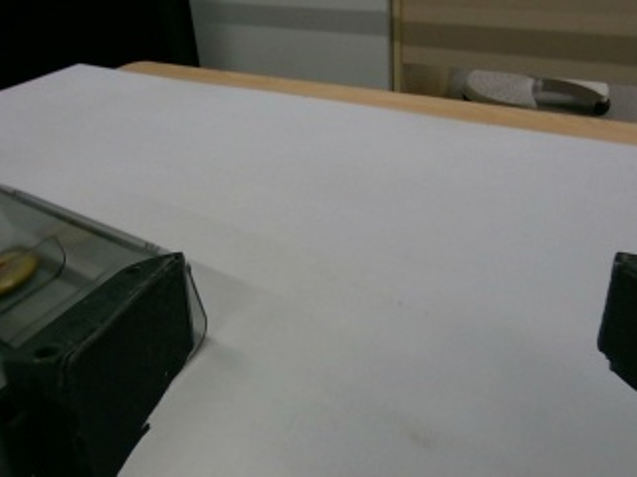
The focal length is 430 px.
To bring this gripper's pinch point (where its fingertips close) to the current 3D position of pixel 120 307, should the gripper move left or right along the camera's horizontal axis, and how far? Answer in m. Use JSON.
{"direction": "left", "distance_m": 0.050}

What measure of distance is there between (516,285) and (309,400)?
0.413ft

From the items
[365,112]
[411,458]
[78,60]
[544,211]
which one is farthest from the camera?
[78,60]

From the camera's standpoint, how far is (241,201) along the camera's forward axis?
1.062ft

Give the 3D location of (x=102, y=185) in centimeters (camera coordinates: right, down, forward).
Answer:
(-17.4, -4.3, 36.6)

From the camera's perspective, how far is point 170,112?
48.5 cm

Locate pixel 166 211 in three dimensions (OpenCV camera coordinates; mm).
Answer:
(-110, -20, 325)

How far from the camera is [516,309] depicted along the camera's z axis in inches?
8.43

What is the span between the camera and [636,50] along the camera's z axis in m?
1.095

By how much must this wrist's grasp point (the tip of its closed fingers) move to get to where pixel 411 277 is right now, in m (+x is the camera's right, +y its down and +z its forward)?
(0.034, 0.016, 0.131)

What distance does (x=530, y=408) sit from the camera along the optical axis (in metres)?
0.172

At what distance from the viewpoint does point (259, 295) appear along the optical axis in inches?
9.67

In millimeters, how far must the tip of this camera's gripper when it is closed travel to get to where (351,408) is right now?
99

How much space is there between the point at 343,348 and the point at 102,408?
15.3cm

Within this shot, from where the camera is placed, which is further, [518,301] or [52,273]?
[52,273]

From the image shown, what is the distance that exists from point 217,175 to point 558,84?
1842 mm

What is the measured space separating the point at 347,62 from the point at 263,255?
138.9 centimetres

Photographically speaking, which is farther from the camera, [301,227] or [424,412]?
[301,227]

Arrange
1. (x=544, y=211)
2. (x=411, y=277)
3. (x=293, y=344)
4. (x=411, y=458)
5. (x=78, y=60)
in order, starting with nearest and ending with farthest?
1. (x=411, y=458)
2. (x=293, y=344)
3. (x=411, y=277)
4. (x=544, y=211)
5. (x=78, y=60)

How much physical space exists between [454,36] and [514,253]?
1.305 meters

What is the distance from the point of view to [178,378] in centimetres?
20.8

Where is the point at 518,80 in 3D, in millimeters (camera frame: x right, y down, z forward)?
(852, -675, 1766)

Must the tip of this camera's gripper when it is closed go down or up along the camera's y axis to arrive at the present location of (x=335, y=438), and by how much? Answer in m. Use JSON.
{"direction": "down", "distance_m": 0.075}

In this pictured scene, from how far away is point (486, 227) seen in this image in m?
0.268

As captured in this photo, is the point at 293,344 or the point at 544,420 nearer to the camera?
the point at 544,420

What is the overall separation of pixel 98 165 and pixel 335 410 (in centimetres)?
32.1

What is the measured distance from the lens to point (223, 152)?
1.286 feet
